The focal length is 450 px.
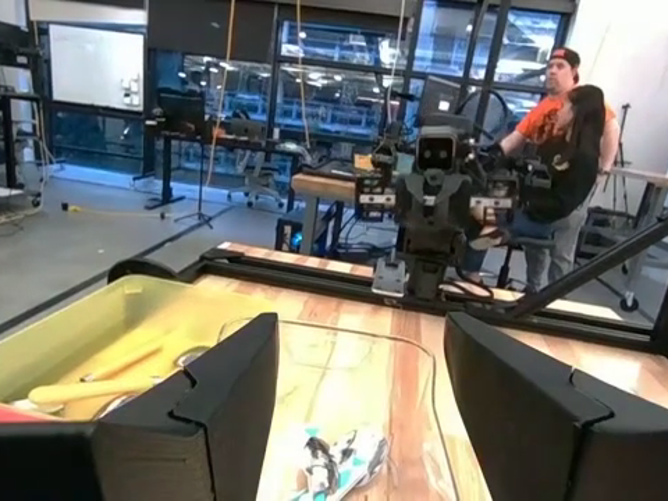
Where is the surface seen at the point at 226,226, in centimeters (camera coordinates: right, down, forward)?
(-89.2, -20.0, 369.5)

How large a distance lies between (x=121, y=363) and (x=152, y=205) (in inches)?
152.63

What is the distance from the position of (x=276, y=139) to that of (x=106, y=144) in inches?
69.23

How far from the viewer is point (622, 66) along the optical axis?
4.035 m

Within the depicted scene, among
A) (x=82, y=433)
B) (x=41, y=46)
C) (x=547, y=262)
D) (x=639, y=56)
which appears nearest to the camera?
(x=82, y=433)

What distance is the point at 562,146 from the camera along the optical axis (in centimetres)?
210.3

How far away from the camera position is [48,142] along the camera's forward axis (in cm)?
425.8

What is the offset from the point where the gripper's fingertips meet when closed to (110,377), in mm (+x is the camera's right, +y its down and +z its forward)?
(-226, 105, 322)

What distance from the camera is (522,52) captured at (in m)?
4.235

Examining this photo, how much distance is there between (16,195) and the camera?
334.8cm

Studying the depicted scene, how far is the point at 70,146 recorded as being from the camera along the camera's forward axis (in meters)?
4.278

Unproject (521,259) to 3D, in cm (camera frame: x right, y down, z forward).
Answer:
(116.2, 5.7, 283.4)

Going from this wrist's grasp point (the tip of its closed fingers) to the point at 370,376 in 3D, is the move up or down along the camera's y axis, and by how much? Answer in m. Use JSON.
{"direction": "down", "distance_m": 0.121}

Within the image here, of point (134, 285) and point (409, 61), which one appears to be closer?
point (134, 285)

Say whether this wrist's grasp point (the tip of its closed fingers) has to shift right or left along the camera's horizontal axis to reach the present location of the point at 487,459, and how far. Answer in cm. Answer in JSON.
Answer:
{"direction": "right", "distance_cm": 2.2}

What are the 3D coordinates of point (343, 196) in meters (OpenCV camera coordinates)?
(0.036, -0.228, 1.930)

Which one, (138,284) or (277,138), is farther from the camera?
(277,138)

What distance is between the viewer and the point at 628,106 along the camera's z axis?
4064mm

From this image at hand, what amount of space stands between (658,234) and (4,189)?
160.54 inches

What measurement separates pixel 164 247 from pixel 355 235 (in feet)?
4.367

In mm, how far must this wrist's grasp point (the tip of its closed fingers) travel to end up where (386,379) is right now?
417

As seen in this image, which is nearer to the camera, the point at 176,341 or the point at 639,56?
the point at 176,341

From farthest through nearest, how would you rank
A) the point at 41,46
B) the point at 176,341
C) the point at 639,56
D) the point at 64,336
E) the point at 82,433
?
the point at 639,56, the point at 41,46, the point at 176,341, the point at 64,336, the point at 82,433

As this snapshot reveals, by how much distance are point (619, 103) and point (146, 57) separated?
417.5 cm

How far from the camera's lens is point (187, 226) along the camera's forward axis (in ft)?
11.937

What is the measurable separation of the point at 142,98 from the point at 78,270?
1943 millimetres

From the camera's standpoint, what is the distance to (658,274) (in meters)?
3.505
